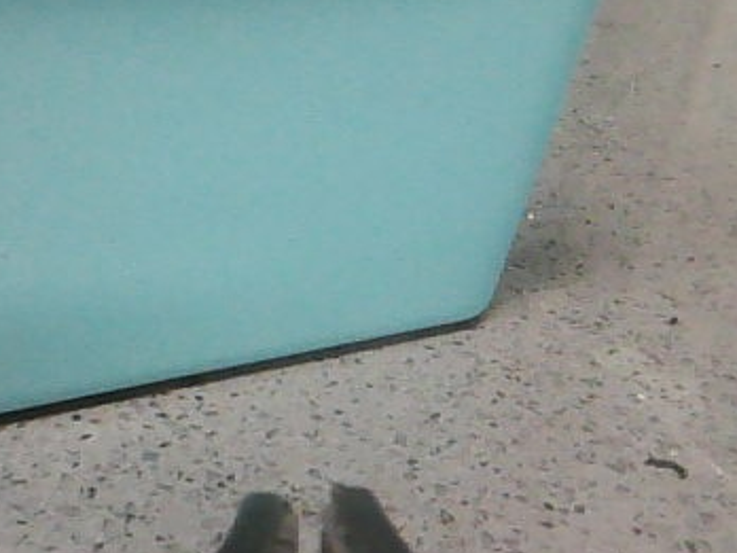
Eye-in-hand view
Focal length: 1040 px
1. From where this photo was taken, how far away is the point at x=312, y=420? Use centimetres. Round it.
21 centimetres
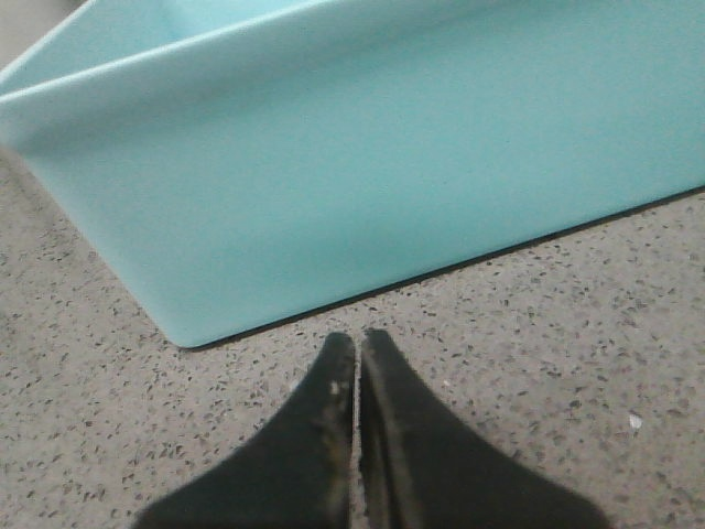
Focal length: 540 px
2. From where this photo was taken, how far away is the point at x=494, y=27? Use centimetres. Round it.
14 centimetres
